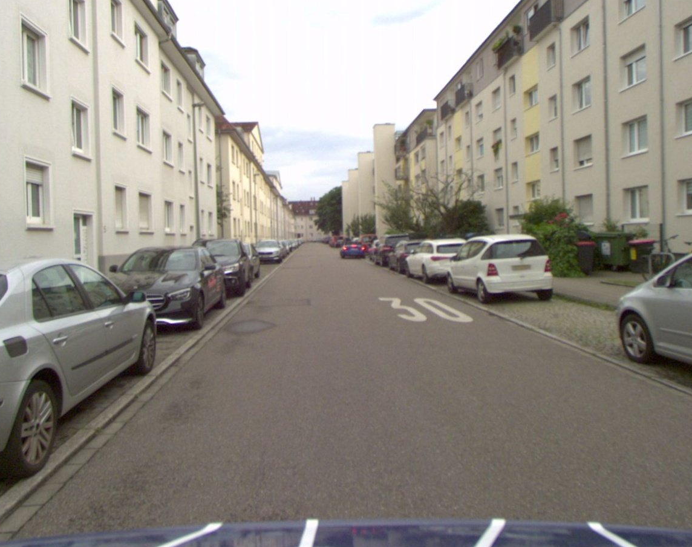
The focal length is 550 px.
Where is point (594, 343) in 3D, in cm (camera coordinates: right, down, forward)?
(383, 107, 894)

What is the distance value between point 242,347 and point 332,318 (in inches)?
122

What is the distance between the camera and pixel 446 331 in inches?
389

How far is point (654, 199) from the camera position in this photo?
21.5 metres

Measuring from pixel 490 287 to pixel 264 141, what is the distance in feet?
202

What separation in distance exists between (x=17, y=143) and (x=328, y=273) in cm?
1512

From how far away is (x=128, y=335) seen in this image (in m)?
5.59

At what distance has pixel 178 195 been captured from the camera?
25.6 m

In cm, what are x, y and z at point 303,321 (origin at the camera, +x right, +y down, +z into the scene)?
(-90, 95, 1100)

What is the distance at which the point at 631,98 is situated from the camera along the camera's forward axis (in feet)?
74.0

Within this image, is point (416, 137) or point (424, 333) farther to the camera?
point (416, 137)

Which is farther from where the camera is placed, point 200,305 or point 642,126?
point 642,126

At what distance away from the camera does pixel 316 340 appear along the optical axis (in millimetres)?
8956

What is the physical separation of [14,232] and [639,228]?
71.4 ft

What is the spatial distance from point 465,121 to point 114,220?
117 ft

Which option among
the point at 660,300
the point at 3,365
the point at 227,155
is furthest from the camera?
the point at 227,155

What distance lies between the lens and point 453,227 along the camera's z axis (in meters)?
38.8

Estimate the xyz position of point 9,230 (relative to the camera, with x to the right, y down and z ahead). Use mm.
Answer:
(-6877, -865, 10744)

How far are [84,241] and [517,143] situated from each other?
27.7 metres

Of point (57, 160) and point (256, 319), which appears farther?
point (57, 160)

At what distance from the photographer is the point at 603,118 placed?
81.1ft

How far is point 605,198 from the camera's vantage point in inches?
983

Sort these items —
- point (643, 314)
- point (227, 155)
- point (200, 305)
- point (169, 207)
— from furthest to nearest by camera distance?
1. point (227, 155)
2. point (169, 207)
3. point (200, 305)
4. point (643, 314)
